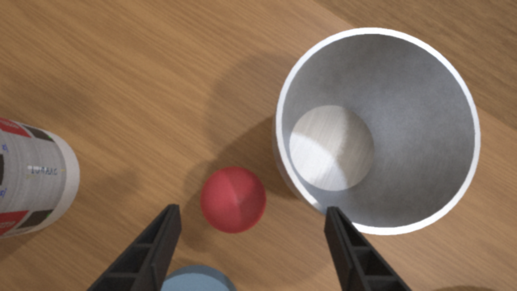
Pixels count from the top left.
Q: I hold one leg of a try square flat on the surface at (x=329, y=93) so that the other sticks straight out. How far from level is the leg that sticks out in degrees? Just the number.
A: 26
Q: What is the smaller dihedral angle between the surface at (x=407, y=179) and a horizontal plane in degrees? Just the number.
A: 76
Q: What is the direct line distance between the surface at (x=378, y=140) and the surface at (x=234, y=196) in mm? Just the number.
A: 110
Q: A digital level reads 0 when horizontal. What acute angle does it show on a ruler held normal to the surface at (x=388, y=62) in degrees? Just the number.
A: 5
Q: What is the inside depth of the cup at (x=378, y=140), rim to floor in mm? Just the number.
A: 69
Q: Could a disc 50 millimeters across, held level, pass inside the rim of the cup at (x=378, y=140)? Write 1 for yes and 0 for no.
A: 1
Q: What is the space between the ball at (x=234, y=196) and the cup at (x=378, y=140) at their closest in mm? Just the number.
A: 13
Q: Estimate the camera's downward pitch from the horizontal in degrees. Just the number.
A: 81
